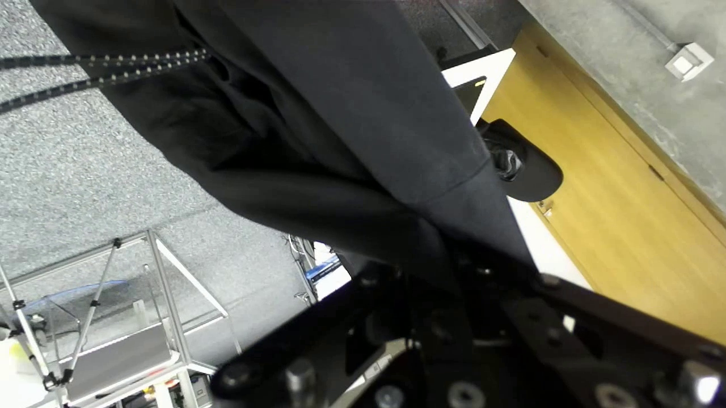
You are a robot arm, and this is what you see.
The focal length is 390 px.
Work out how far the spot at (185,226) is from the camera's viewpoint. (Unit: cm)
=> roughly 268 centimetres
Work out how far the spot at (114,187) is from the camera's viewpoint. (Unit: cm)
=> roughly 204 centimetres
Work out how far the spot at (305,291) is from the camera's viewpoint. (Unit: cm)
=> roughly 570 centimetres
